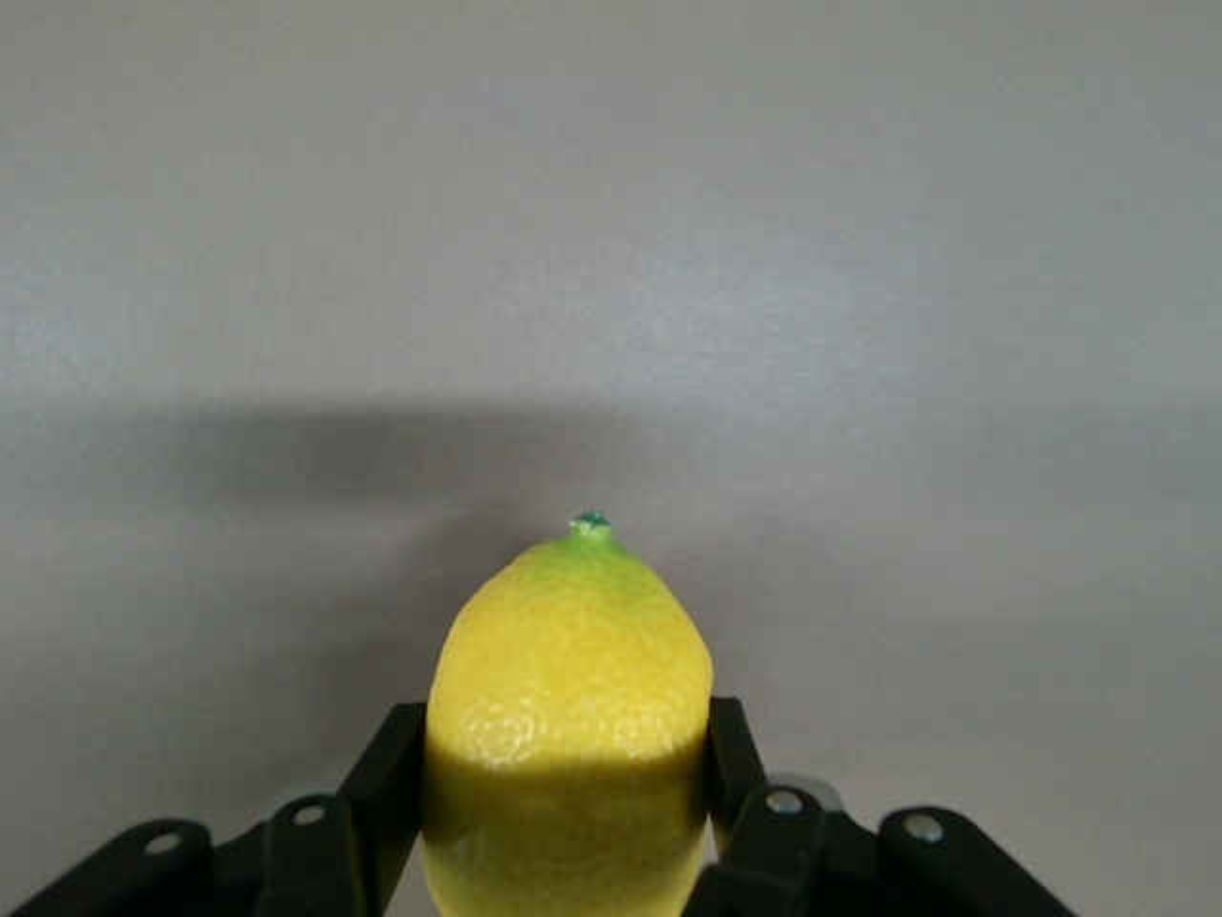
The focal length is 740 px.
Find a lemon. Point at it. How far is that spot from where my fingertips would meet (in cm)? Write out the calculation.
Where the fingertips would meet: at (567, 730), depth ≈ 16.4 cm
Lemon: at (569, 692), depth ≈ 12.7 cm
Forward = object depth − fingertip depth = 12.7 − 16.4 = -3.7 cm
Right of the fingertips ≈ 0.3 cm
Down from the fingertips ≈ -2.0 cm
Straight-line distance = √(forward² + right² + down²) = √((-3.7)² + 0.3² + (-2.0)²) = 4.2 cm
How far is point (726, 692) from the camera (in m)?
0.222
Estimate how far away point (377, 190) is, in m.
0.204
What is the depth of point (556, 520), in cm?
21.5
